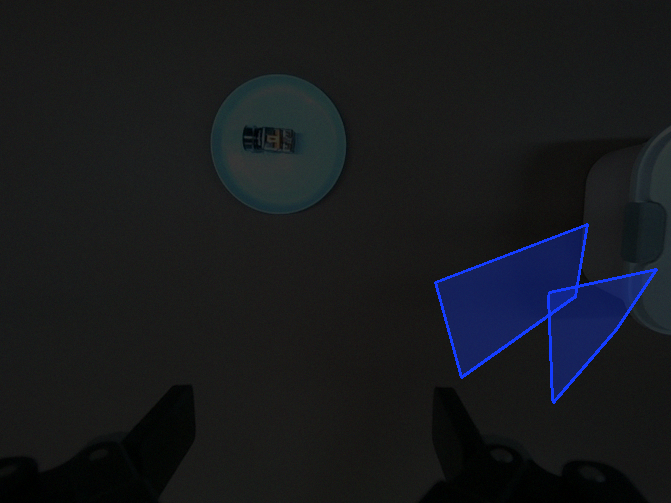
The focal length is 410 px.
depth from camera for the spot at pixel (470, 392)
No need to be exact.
around 627 millimeters
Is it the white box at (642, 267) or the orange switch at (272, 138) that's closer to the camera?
the white box
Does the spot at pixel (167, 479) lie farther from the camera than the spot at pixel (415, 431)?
no
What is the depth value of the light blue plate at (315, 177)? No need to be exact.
around 572 millimeters
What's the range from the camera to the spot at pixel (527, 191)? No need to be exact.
around 576 millimeters
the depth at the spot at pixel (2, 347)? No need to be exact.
around 625 millimeters
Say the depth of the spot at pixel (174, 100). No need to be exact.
around 563 millimeters
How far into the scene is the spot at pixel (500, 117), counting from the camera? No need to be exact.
around 560 millimeters
